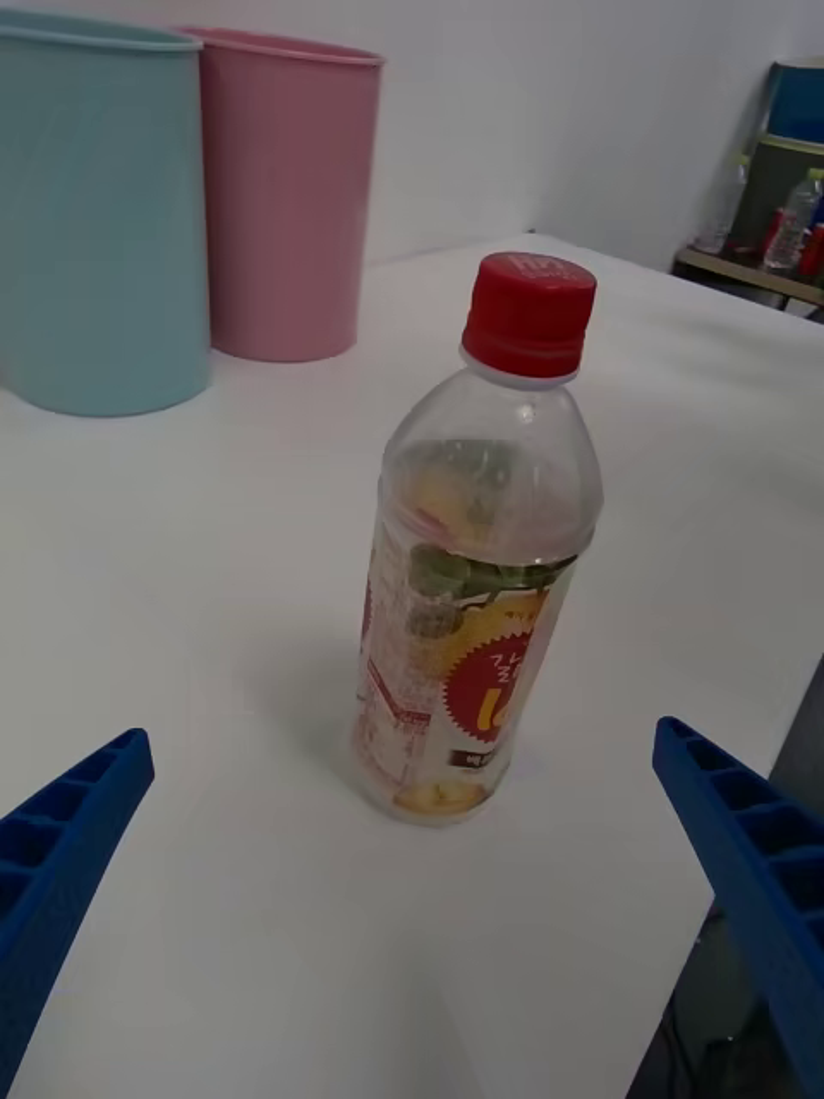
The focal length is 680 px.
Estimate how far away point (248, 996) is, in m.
0.210
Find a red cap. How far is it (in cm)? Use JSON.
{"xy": [524, 315], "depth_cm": 16.1}
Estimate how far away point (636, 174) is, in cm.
119.3
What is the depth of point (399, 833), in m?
0.259
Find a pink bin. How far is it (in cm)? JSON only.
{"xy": [287, 150], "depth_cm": 48.0}
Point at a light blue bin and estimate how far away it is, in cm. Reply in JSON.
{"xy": [103, 237], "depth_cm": 41.1}
